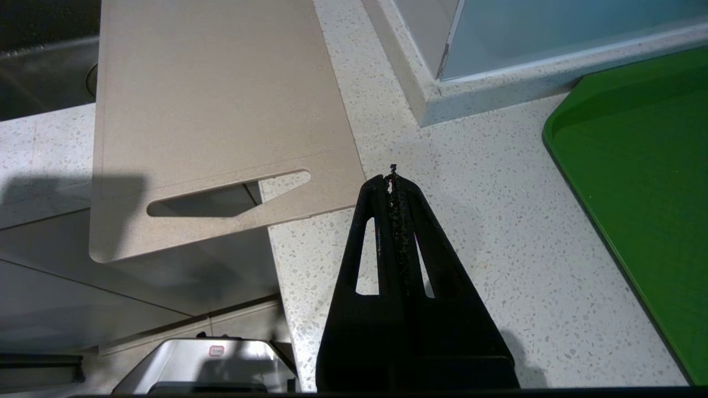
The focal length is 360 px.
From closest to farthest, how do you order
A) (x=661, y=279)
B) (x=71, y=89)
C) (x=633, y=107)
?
(x=661, y=279)
(x=633, y=107)
(x=71, y=89)

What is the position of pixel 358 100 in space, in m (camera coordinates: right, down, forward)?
(0.004, -0.103, 0.368)

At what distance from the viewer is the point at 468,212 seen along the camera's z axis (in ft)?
1.046

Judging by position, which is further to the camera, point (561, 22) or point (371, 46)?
point (371, 46)

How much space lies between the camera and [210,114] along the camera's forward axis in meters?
0.338

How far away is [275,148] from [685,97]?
0.429 m

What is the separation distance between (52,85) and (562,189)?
0.803 metres

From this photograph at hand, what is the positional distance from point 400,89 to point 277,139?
0.141 meters

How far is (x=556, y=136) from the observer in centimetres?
35.2

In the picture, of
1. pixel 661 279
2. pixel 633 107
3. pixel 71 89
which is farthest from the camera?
pixel 71 89

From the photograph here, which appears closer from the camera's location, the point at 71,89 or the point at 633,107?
the point at 633,107

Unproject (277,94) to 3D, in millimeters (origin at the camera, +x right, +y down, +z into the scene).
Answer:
(-75, -104, 347)

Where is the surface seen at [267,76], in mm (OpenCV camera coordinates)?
(-87, -123, 352)

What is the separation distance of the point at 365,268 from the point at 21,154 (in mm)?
365

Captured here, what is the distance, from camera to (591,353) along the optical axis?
265 millimetres

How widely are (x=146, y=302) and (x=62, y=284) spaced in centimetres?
21.8

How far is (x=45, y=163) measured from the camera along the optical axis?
354 millimetres

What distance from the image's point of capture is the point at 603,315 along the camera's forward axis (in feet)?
0.909

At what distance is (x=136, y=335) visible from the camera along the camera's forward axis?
3.351ft

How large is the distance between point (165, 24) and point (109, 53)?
6.3 centimetres

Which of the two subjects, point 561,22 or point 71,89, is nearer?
point 561,22

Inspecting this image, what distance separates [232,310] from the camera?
1087mm

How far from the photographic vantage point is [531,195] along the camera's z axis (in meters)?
0.325
